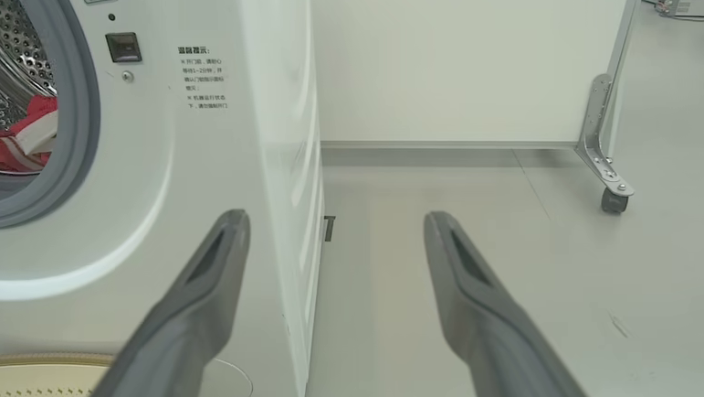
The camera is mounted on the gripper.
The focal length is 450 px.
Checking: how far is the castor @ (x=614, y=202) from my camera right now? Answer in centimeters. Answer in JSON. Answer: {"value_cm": 87.2}
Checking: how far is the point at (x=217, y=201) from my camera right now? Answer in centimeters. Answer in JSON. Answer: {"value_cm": 34.6}
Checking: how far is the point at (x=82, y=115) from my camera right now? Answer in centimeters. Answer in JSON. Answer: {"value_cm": 31.7}
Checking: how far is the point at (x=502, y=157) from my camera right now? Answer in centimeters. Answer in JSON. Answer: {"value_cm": 107.0}
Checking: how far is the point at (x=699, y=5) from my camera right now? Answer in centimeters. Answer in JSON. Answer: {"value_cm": 217.0}
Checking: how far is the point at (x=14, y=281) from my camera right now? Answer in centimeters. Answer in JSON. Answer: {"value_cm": 41.4}
